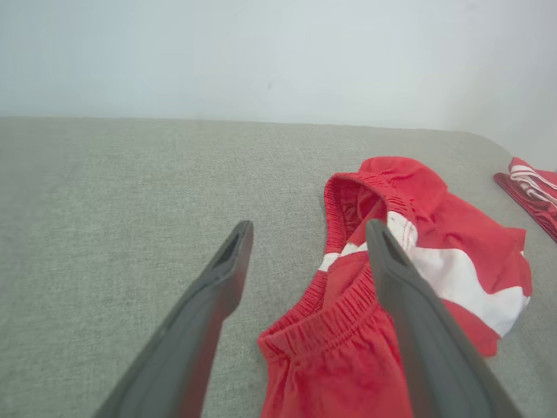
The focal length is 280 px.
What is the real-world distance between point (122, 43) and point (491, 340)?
561 mm

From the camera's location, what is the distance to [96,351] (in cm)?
15.5

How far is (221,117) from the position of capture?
0.544 m

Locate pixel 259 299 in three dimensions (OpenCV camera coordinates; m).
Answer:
(-0.013, 0.062, 0.191)

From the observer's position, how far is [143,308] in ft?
0.575

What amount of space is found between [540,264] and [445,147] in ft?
0.783

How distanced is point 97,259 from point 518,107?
1.016 m

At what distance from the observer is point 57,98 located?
17.90 inches

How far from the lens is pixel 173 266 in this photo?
0.652 feet

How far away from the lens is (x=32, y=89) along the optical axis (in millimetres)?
436

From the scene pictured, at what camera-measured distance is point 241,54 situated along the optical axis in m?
0.484

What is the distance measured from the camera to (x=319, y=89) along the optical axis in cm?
55.8

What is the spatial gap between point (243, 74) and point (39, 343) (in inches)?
18.63

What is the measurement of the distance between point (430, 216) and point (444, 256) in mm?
31

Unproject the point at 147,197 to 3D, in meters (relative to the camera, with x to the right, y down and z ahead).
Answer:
(-0.108, -0.010, 0.243)

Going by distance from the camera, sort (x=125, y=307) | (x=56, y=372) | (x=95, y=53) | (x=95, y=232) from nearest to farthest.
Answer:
1. (x=56, y=372)
2. (x=125, y=307)
3. (x=95, y=232)
4. (x=95, y=53)

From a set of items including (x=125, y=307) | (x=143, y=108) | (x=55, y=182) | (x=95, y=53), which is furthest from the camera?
(x=143, y=108)

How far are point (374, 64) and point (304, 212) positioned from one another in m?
0.448

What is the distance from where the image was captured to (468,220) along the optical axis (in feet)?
0.654

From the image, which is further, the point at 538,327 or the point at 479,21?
the point at 479,21

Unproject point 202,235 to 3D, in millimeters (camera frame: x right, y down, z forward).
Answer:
(-58, 20, 222)

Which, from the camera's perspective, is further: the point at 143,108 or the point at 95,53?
the point at 143,108
